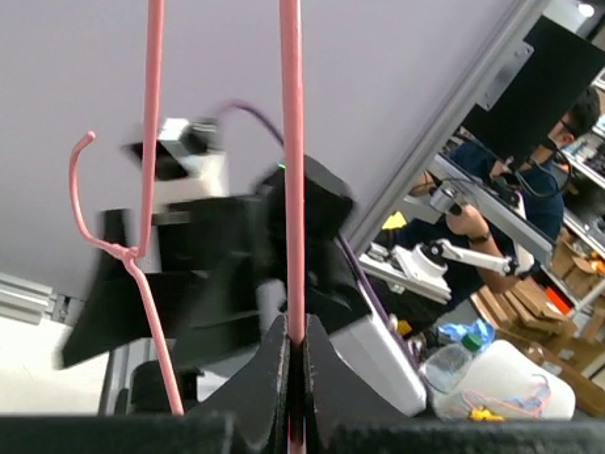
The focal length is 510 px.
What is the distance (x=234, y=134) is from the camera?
0.72m

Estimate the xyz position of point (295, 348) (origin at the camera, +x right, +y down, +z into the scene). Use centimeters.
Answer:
(-0.2, 2.8, 11.7)

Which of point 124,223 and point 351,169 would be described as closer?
point 124,223

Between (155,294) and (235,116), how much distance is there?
15.29 inches

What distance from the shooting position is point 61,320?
0.73 meters

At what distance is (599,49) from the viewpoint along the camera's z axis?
0.77 m

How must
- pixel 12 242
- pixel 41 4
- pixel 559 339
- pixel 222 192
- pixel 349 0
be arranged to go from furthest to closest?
1. pixel 559 339
2. pixel 12 242
3. pixel 349 0
4. pixel 41 4
5. pixel 222 192

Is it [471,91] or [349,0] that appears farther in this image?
[471,91]

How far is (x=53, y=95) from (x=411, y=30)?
0.47m

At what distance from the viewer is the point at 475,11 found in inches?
27.62

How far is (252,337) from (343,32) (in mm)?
479

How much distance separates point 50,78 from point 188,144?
1.214ft

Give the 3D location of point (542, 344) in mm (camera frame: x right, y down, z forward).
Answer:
(1710, 837, 3582)

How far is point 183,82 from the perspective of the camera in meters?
0.67

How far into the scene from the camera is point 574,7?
16.167 feet

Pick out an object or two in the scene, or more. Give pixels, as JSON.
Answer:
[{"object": "pink hanger wire", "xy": [290, 142]}]

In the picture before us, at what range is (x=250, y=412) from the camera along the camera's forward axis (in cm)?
7.7

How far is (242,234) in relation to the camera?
13.36 inches
